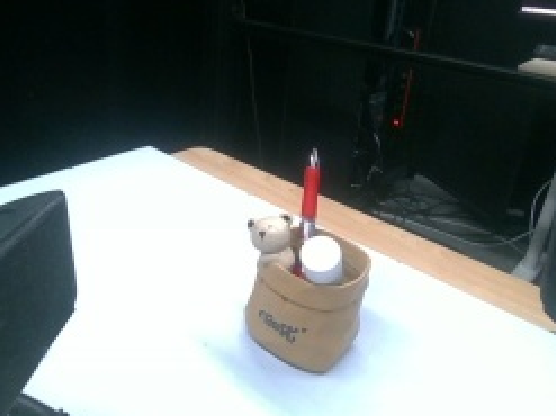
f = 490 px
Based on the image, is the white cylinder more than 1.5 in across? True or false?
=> false
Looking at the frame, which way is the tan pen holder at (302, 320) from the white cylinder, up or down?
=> down
